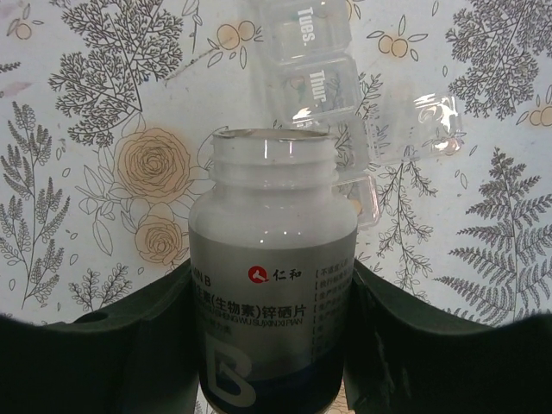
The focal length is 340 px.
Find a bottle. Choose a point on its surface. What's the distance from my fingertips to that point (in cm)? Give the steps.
Where the fingertips would meet: at (273, 254), depth ≈ 14.9 cm
Bottle: at (272, 233), depth ≈ 8.2 cm
Ahead = object depth - fingertip depth = 8.2 - 14.9 = -6.7 cm
Right of the fingertips ≈ 0.1 cm
Down from the fingertips ≈ -1.4 cm
Total distance = √(ahead² + right² + down²) = √((-6.7)² + 0.1² + (-1.4)²) = 6.8 cm
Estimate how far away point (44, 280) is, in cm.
18.6
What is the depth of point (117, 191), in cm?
18.2
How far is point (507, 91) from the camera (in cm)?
18.7
